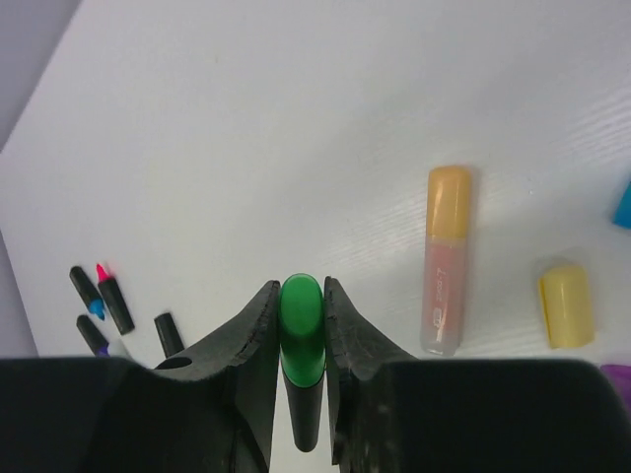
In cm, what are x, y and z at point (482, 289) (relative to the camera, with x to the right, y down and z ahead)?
(9.8, 3.0, 23.1)

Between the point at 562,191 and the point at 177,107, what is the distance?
0.331m

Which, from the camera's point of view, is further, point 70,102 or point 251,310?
point 70,102

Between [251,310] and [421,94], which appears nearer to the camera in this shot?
[251,310]

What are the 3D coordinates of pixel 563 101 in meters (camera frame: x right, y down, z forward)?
(0.124, -0.069, 0.194)

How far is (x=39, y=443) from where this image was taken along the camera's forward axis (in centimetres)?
3.0

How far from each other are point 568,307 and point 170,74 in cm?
37.7

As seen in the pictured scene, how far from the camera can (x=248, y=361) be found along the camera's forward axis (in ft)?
0.250

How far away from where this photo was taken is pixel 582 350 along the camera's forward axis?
205 millimetres

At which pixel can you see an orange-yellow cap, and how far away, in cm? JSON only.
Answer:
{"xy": [449, 202], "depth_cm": 21.8}

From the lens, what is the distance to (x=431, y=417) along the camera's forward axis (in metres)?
0.031

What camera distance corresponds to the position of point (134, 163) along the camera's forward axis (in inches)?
17.06

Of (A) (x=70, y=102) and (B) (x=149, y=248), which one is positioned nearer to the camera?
(B) (x=149, y=248)

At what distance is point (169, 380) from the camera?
0.134 feet

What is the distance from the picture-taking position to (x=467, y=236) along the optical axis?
0.722 feet

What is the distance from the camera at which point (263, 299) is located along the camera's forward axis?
0.392 ft

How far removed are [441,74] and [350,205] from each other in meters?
0.101

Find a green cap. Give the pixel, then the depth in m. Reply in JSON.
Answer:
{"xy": [301, 330], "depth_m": 0.125}

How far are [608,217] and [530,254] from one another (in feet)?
0.131
